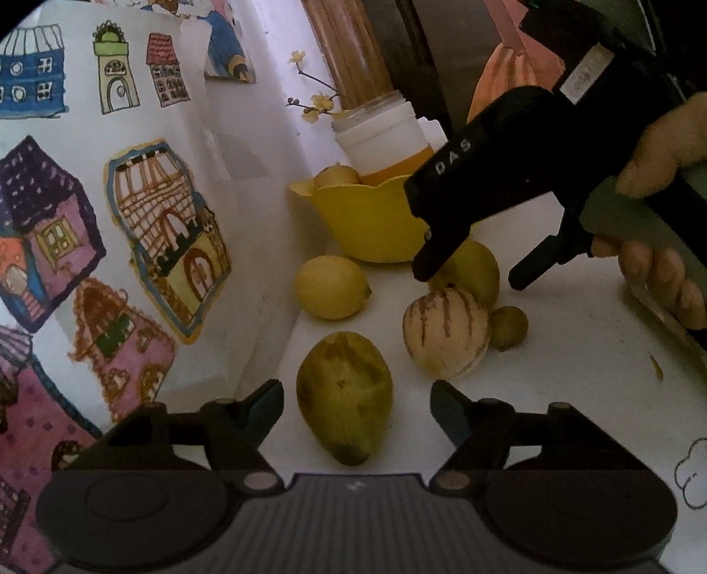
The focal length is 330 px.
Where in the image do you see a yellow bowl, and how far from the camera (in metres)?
(371, 220), 0.276 metres

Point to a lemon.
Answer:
(332, 287)

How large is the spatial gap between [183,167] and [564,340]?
26.1cm

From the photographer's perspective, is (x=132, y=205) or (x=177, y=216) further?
(x=177, y=216)

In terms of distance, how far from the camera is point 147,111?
0.439ft

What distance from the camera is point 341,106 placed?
375 millimetres

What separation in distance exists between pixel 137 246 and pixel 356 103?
355mm

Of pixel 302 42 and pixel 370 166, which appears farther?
pixel 302 42

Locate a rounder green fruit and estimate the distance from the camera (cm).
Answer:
(475, 269), 20.2 cm

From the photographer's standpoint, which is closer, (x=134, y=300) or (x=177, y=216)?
(x=134, y=300)

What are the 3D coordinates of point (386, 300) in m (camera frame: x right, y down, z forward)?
(0.026, -0.005, 0.279)

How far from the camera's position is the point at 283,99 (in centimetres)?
34.2

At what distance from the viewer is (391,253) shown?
300mm

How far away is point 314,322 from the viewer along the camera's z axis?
0.277 metres

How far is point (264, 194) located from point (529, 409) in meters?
0.262

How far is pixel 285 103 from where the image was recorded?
13.72 inches

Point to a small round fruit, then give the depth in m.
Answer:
[507,326], 0.183 m

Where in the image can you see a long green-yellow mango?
(345, 392)

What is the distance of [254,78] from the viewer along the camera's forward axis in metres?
0.282

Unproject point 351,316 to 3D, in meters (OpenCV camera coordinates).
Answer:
(-0.004, 0.009, 0.272)

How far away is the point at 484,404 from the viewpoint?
10.1 cm

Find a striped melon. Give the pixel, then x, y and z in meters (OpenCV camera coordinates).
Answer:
[444, 331], at (0.046, 0.013, 0.166)

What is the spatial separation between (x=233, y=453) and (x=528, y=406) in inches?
5.84
